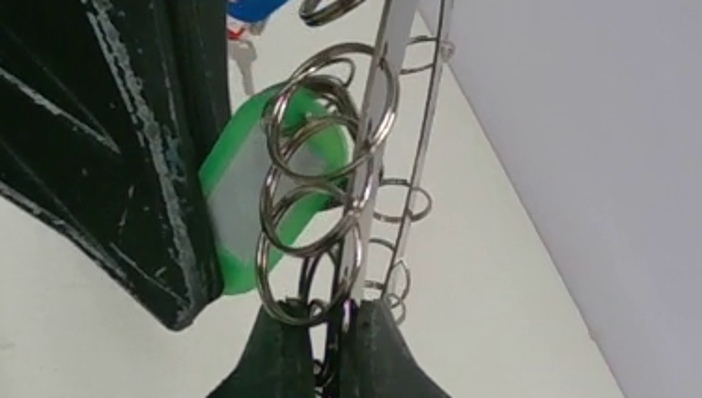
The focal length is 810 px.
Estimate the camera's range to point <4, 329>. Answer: 0.452 m or so.
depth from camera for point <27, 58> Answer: 0.147 m.
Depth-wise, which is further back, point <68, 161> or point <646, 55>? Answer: Point <646, 55> is more distant.
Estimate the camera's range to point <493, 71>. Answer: Roughly 0.739 m.
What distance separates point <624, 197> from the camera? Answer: Roughly 0.670 m.
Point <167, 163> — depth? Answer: Maybe 0.145 m.
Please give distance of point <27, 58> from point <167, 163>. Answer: approx 0.032 m
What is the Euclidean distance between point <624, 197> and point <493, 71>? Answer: Looks like 0.164 m.
